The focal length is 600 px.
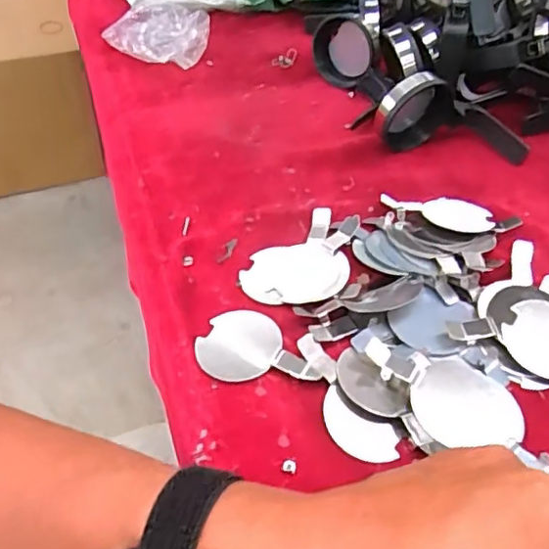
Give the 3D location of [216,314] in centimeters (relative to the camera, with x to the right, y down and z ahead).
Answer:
(-3.8, 2.6, 39.6)

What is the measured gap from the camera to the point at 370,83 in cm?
57.7

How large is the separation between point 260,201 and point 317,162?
7.1cm

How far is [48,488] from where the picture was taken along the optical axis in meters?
0.23

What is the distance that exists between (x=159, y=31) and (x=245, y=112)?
13.5cm

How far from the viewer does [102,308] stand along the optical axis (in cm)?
125.2

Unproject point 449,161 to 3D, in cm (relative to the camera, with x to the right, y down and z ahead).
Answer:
(15.0, -9.7, 51.0)

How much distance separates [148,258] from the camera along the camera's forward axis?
1.397 feet

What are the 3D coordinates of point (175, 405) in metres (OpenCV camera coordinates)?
(-0.057, 0.074, 0.350)

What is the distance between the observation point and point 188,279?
1.365 ft

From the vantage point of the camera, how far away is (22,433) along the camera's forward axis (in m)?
0.25

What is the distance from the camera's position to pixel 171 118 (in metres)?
0.54

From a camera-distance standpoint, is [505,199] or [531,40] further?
[531,40]

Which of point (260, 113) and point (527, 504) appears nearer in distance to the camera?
point (527, 504)

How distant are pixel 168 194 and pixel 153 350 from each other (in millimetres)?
147

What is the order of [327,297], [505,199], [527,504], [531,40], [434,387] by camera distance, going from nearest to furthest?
[527,504], [434,387], [327,297], [505,199], [531,40]

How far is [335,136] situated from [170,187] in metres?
0.16

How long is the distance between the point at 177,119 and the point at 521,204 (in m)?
0.30

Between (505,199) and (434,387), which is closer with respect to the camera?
(434,387)

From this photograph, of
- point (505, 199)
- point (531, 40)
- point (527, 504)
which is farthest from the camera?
point (531, 40)

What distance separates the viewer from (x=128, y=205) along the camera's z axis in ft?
1.52

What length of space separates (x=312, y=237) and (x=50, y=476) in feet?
0.83

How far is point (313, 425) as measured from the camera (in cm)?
34.5
